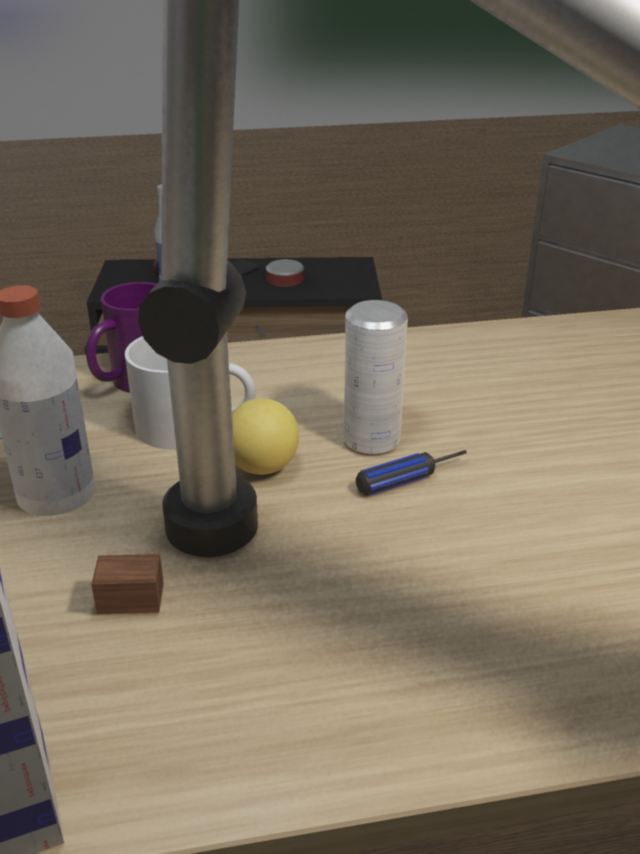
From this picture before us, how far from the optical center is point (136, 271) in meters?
2.06

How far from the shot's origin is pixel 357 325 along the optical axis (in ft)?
2.44

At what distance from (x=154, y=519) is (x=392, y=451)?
8.92 inches

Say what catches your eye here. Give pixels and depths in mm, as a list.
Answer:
- can [374,376]: 764 mm
- block [127,584]: 627 mm

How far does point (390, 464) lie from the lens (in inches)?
30.07

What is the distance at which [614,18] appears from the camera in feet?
1.30

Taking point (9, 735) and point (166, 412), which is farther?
point (166, 412)

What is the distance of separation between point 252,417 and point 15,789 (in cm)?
36.6

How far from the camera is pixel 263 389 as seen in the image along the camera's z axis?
0.91m

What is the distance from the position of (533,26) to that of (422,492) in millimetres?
427

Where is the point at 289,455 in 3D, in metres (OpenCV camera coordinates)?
(-0.026, 0.025, 0.766)

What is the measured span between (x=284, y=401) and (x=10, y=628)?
19.50 inches

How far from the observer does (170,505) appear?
2.277 feet

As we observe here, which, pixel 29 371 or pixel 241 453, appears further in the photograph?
pixel 241 453

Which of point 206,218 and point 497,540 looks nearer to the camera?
point 206,218

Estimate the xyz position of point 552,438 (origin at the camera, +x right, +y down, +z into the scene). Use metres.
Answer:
(0.219, 0.011, 0.838)

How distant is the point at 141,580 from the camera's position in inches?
24.70

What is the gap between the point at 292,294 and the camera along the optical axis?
6.400ft
